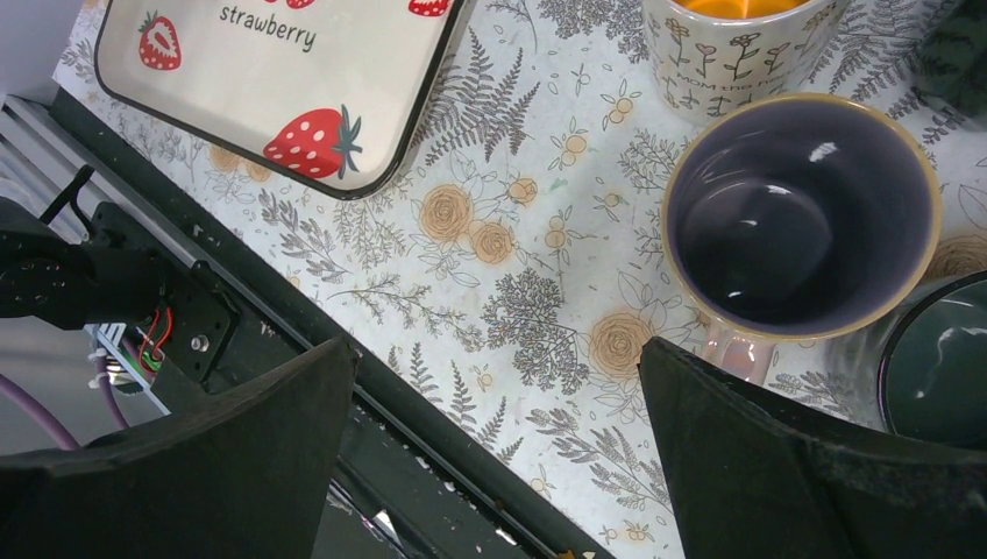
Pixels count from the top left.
1. If this image were split down the middle into two tiles, which tile would hold the mug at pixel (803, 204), left or right?
Right.
2. Swinging the camera right or left would put the handle farther from the centre of view. Which is it?
Left.
